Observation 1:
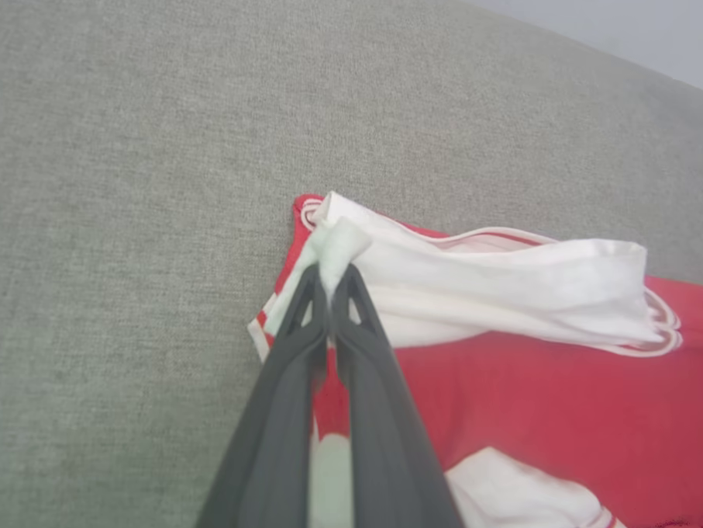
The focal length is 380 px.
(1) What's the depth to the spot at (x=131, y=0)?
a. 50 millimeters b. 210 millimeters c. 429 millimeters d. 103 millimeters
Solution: b. 210 millimeters
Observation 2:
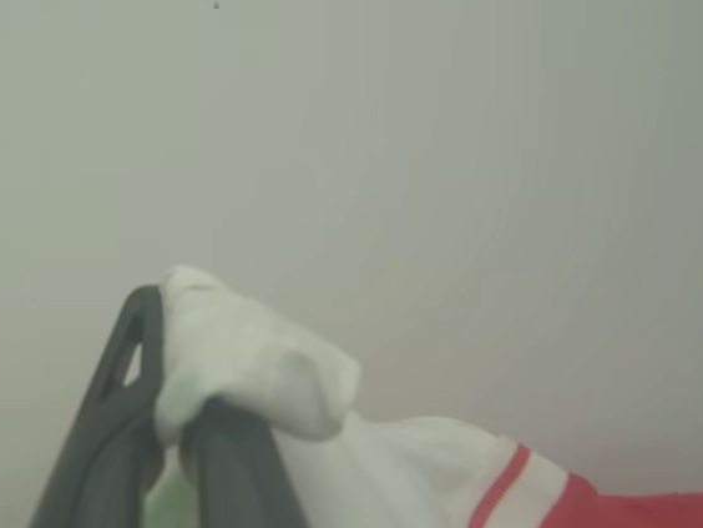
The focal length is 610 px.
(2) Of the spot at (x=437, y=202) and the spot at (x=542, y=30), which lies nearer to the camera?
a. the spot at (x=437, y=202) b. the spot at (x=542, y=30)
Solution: a. the spot at (x=437, y=202)
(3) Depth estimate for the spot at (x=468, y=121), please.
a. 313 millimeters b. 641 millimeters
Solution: a. 313 millimeters
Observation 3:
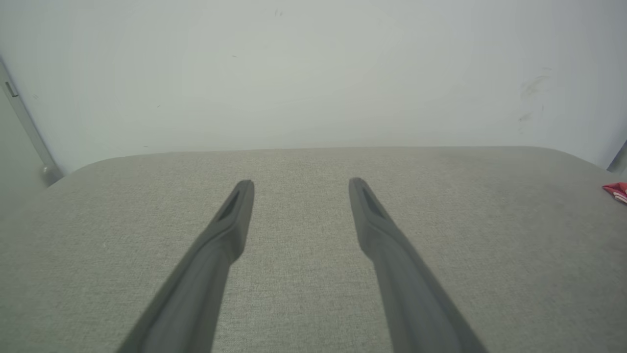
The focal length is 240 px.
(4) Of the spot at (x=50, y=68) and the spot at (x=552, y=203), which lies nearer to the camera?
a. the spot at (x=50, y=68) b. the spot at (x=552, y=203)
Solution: b. the spot at (x=552, y=203)
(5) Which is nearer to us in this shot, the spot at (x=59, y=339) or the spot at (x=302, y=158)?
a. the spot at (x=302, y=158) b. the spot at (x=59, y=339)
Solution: b. the spot at (x=59, y=339)
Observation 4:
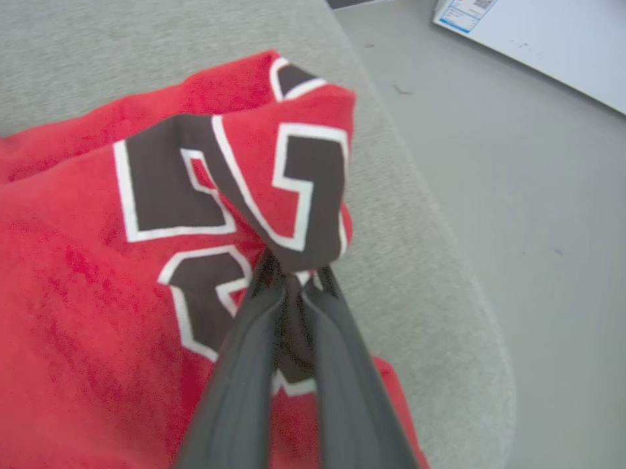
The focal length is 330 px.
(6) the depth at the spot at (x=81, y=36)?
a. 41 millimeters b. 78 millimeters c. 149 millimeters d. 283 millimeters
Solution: c. 149 millimeters
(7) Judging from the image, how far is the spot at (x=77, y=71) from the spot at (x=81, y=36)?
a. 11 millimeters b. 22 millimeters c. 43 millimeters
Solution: b. 22 millimeters
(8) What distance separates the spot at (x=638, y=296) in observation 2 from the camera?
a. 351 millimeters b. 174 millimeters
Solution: a. 351 millimeters
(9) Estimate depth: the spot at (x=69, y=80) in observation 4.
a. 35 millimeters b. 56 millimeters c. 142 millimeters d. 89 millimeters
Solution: c. 142 millimeters
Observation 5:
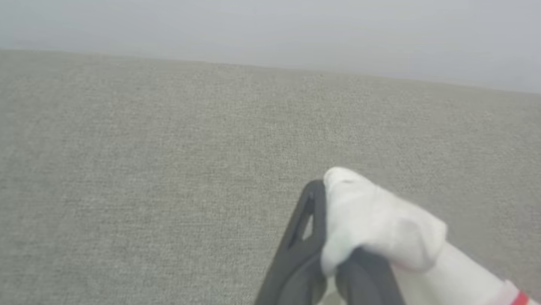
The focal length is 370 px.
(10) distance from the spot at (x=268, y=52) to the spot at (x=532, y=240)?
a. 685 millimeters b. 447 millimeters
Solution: b. 447 millimeters
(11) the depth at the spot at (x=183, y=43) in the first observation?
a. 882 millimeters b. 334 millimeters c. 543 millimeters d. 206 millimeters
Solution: d. 206 millimeters
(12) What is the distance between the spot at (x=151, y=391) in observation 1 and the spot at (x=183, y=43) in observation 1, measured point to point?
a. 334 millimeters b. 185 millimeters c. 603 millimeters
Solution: b. 185 millimeters
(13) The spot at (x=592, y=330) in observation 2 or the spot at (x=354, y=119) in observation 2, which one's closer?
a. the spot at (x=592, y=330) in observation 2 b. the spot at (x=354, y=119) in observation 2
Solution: b. the spot at (x=354, y=119) in observation 2
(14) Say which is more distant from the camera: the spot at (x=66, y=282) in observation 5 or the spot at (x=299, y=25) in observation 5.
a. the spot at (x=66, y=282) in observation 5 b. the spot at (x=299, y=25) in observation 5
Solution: b. the spot at (x=299, y=25) in observation 5
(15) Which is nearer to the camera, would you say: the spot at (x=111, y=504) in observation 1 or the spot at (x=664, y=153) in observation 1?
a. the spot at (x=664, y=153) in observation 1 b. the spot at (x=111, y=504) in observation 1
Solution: b. the spot at (x=111, y=504) in observation 1
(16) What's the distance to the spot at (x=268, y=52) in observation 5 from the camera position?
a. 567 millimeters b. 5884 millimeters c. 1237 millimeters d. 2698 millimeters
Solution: a. 567 millimeters
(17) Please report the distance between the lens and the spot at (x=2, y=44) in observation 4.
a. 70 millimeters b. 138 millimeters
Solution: b. 138 millimeters
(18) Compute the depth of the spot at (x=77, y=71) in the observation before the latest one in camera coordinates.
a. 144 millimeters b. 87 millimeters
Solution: a. 144 millimeters
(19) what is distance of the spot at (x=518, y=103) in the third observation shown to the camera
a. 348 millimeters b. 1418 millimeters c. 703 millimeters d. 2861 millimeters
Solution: c. 703 millimeters
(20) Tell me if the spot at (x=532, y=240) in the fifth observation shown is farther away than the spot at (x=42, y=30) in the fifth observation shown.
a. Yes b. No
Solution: b. No
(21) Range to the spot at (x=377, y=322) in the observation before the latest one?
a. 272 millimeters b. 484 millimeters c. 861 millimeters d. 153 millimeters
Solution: d. 153 millimeters
